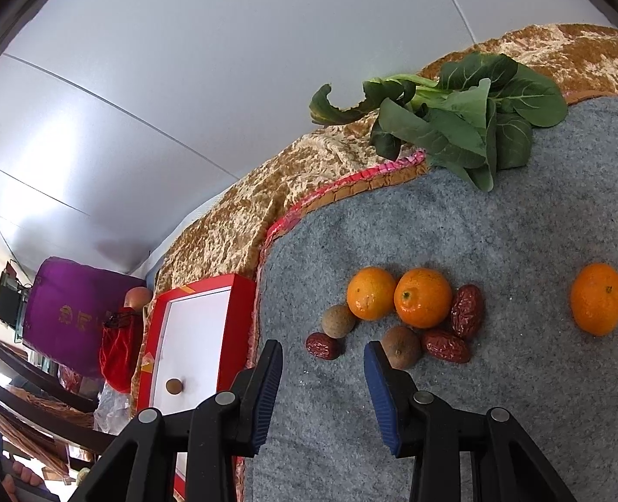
### which is nearer, the gold cloth seen at (235, 215) or the red box seen at (244, 302)
Answer in a sentence.
The red box is in front.

### What's the z-distance of the red date seen at (323, 346) from the camera? I need it in mm. Answer in a sentence.
The depth is 177 mm.

### please estimate depth for the point at (266, 469)
I need it in mm. Tell me briefly.
Roughly 159 mm.

### By how much does the camera's distance to the point at (325, 185) exceed its distance to the point at (213, 416)? I need it in mm. Tell me briefly.
181 mm more distance.

### how far away is the point at (465, 162) from the camera in this shot
I need it in mm. Tell me briefly.
About 115 mm.

### If I'm looking through this camera, how far away is the point at (422, 65)? I need it in mm. Tell me briefly.
Depth: 221 mm.

